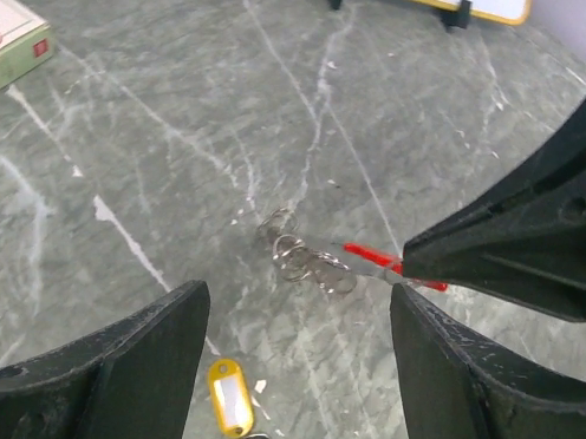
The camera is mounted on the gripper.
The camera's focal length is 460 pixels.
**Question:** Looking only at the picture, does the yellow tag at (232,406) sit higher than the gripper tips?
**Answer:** No.

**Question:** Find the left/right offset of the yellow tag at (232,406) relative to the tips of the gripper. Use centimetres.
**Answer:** 5.4 centimetres to the left, approximately.

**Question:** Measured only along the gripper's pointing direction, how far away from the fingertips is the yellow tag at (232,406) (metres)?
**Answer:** Close to 0.023 metres.

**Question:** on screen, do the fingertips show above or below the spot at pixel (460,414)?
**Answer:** In the image, the fingertips are above the spot at pixel (460,414).

